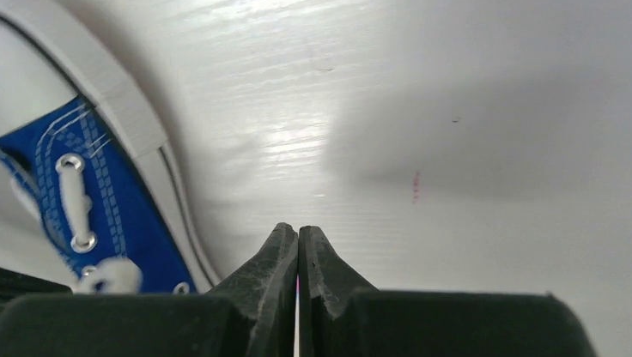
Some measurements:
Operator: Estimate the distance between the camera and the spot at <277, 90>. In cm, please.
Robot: 16.8 centimeters
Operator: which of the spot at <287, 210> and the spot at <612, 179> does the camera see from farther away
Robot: The spot at <287, 210>
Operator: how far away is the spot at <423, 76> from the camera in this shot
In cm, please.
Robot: 15.3 centimeters
